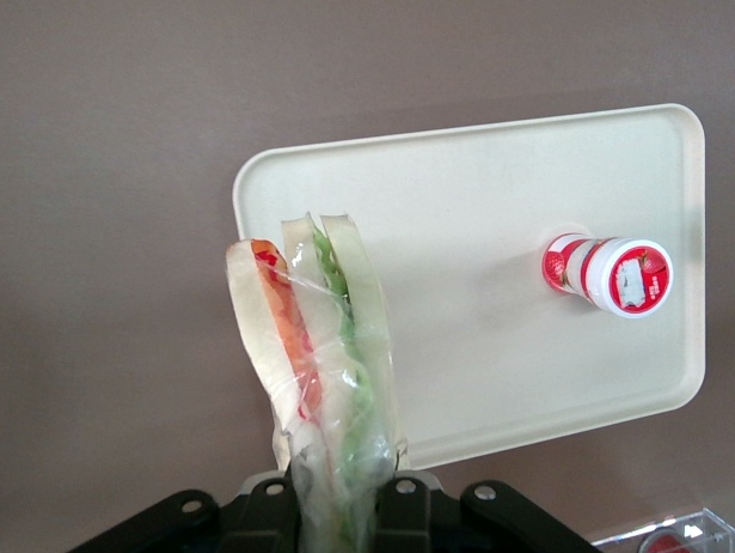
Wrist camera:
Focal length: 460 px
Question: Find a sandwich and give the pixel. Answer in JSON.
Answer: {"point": [322, 344]}

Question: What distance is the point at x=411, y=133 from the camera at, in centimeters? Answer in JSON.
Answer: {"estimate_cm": 34.1}

